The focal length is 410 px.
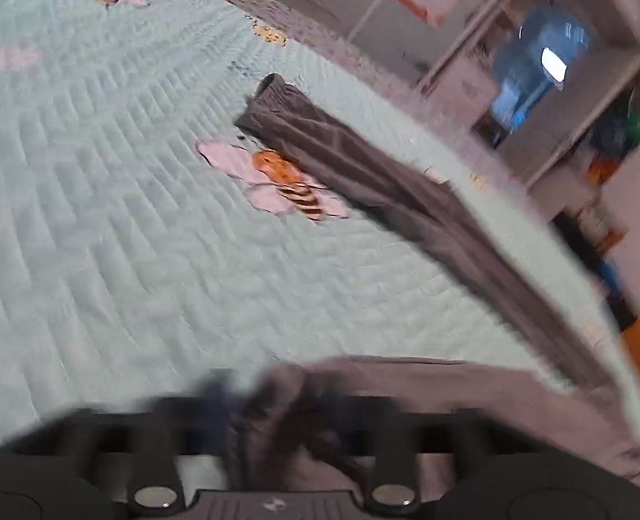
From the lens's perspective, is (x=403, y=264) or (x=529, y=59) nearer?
(x=403, y=264)

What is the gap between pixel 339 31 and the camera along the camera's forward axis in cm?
218.3

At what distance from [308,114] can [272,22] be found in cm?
64.4

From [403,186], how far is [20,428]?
0.368 metres

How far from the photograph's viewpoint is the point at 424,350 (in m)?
0.260

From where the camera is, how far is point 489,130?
11.851ft

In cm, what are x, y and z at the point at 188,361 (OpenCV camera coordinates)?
(-5.0, 3.9, 14.5)

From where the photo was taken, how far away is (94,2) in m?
0.335

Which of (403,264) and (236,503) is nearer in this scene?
(236,503)

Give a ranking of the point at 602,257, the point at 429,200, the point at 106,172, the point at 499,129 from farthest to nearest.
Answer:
1. the point at 499,129
2. the point at 602,257
3. the point at 429,200
4. the point at 106,172

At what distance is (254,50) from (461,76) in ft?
7.416

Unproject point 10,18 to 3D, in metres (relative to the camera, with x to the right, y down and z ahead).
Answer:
(-0.258, -0.219, 0.224)

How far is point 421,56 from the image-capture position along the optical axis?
229.6 cm

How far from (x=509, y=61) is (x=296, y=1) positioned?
2.113 meters

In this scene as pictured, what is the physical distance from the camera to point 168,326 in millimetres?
150

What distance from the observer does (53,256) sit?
0.441 ft

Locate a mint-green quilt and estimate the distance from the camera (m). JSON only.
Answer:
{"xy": [62, 250], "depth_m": 0.139}

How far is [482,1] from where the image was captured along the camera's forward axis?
2041 millimetres
